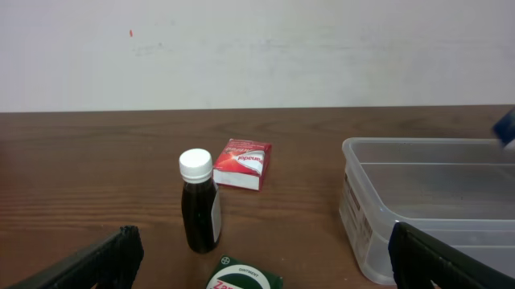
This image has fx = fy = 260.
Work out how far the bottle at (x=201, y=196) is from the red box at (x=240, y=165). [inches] ~4.8 inches
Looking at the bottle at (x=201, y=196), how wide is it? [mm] 38 millimeters
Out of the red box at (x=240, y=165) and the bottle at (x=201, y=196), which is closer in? Going with the bottle.
